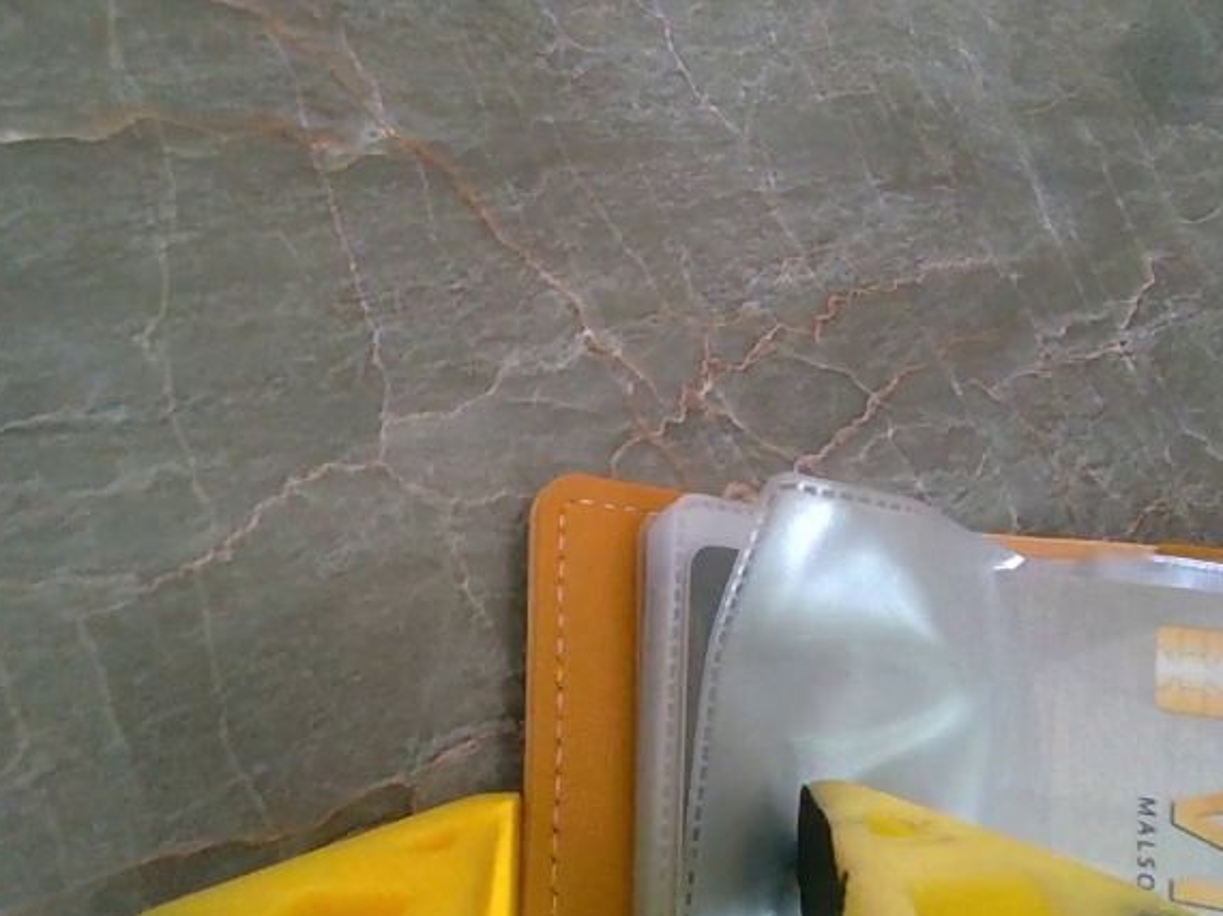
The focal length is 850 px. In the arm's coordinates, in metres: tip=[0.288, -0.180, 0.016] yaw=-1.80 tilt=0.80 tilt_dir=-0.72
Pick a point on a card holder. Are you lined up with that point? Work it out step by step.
Card holder: pixel (578, 732)
Spot straight below the gripper: (674, 829)
Gap right in the picture ≈ -0.011 m
Gap up in the picture ≈ 0.011 m
Picture right, in the arm's axes = (cos(yaw), sin(yaw)) = (cos(-1.80), sin(-1.80)) = (-0.227, -0.974)
Picture up, in the arm's axes = (-sin(yaw), cos(yaw)) = (0.974, -0.227)
Move = gap right · picture right + gap up · picture up = -0.011 · (-0.227, -0.974) + 0.011 · (0.974, -0.227) = (0.013, 0.008) m
New position = tip + move = (0.288, -0.180) + (0.013, 0.008) = (0.301, -0.172) m
Distance to move = √(0.013² + 0.008²) = 0.015 m
Lined up (within 0.02 m)? 0.015 < 0.02, so yes
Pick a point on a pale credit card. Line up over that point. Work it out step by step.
Pale credit card: pixel (1211, 687)
Spot straight below the gripper: (674, 829)
Gap right in the picture ≈ 0.067 m
Gap up in the picture ≈ 0.016 m
Picture right, in the arm's axes = (cos(yaw), sin(yaw)) = (cos(-1.80), sin(-1.80)) = (-0.227, -0.974)
Picture up, in the arm's axes = (-sin(yaw), cos(yaw)) = (0.974, -0.227)
Move = gap right · picture right + gap up · picture up = 0.067 · (-0.227, -0.974) + 0.016 · (0.974, -0.227) = (0.000, -0.069) m
New position = tip + move = (0.288, -0.180) + (0.000, -0.069) = (0.288, -0.249) m
Distance to move = √(0.000² + (-0.069)²) = 0.069 m
Lined up before moving (within 0.02 m)? 0.069 ≥ 0.02, so no
